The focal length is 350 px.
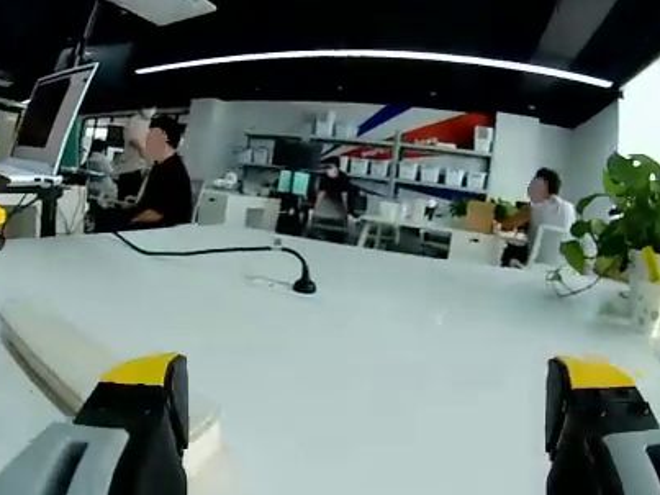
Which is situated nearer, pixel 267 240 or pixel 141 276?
pixel 141 276

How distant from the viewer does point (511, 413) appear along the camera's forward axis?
22.9 centimetres

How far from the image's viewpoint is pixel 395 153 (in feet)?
15.554

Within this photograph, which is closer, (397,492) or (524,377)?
(397,492)

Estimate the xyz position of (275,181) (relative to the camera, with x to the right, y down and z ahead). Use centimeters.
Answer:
(-68.7, -82.0, 425.1)

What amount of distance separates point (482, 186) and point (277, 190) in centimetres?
275.4

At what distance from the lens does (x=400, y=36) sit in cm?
317.3

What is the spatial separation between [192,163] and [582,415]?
18.345ft

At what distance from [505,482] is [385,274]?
1.936ft

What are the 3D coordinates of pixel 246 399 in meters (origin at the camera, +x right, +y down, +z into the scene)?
(-0.064, 0.114, 0.237)

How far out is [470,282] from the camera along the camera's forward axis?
0.717 meters

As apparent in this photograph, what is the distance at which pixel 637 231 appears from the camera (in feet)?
1.499

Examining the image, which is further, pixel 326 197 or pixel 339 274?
pixel 326 197

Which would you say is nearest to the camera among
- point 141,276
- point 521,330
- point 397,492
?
point 397,492

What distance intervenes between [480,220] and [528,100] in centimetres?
283.6

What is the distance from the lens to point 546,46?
100.32 inches

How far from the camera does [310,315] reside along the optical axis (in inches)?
17.22

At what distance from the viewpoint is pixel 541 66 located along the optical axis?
9.295 ft

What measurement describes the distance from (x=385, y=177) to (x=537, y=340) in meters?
4.558

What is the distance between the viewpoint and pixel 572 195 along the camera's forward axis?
3.877 meters

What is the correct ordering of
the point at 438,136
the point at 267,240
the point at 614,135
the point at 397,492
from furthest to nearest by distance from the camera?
the point at 438,136 → the point at 614,135 → the point at 267,240 → the point at 397,492

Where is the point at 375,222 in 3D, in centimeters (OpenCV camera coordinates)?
(42.5, -23.5, 318.6)

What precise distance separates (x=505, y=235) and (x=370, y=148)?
9.158 feet
